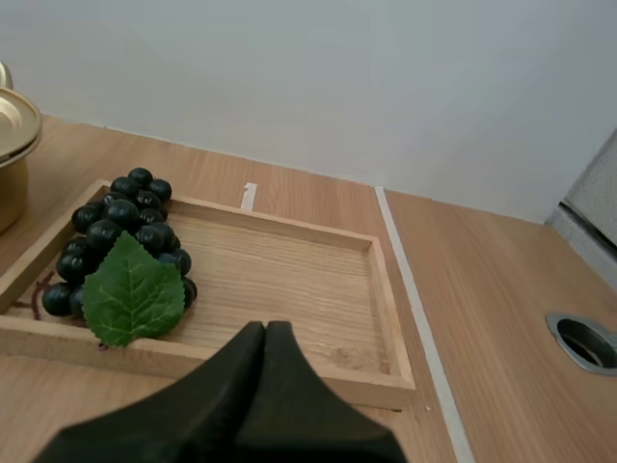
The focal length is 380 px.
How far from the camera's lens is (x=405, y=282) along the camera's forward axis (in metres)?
0.356

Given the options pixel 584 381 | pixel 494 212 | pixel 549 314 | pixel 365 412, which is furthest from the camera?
pixel 494 212

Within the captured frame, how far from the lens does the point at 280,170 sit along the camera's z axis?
47.1cm

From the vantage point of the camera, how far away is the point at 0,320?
7.95 inches

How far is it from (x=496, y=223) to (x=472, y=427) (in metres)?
0.325

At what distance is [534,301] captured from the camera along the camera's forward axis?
1.252 feet

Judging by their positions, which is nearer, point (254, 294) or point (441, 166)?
point (254, 294)

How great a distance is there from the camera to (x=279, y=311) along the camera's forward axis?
0.277 m

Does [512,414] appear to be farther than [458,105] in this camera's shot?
No

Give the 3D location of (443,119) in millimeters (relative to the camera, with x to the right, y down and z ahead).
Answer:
(159, -139, 446)

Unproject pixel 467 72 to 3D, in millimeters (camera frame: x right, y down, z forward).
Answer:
(174, -182, 414)

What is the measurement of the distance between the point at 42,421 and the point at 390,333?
8.41 inches

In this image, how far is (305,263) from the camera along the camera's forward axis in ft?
1.073

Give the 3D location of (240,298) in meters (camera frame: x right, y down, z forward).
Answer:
(-0.052, 0.047, 0.277)

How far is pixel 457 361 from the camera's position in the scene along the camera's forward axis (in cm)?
29.2

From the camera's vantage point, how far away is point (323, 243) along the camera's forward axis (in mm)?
354

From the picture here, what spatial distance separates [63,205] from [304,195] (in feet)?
0.782

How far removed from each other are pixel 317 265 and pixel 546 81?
0.343 meters

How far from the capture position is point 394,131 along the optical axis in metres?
0.456

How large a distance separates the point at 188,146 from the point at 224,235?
0.626 ft

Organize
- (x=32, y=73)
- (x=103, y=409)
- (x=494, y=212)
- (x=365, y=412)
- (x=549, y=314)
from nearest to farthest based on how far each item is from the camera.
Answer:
(x=103, y=409) → (x=365, y=412) → (x=549, y=314) → (x=32, y=73) → (x=494, y=212)

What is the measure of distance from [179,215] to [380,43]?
0.275m

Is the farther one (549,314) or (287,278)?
(549,314)
